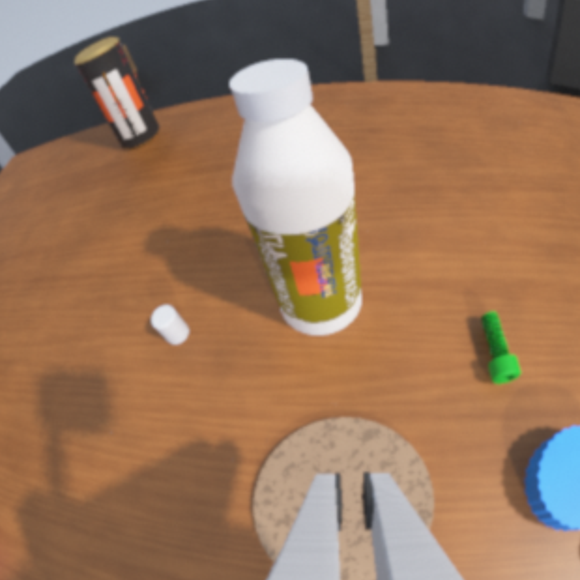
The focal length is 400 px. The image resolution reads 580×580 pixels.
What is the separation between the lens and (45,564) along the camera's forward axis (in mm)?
192

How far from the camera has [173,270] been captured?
1.023ft

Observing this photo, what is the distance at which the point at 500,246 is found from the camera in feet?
0.884

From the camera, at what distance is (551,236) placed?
26.7 cm

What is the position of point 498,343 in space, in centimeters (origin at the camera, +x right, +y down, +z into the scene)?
(12.3, 2.9, 21.3)

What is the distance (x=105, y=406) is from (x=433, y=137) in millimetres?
364

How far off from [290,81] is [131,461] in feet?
0.757

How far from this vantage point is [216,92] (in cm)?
192.0

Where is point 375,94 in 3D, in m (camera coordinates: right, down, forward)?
(0.094, -0.223, 0.414)

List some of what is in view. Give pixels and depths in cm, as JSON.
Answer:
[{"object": "coaster", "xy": [350, 457], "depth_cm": 20.4}, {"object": "cylinder", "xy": [169, 324], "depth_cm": 25.2}, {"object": "bottle", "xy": [298, 197], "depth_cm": 16.3}, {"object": "bolt", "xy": [500, 352], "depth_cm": 21.1}, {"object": "cap", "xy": [575, 479], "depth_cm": 15.5}]

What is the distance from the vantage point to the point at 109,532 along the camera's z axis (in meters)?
0.202

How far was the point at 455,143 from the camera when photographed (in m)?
0.344

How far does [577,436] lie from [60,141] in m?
0.691

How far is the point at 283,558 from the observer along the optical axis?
74 mm

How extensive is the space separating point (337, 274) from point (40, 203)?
0.416 m
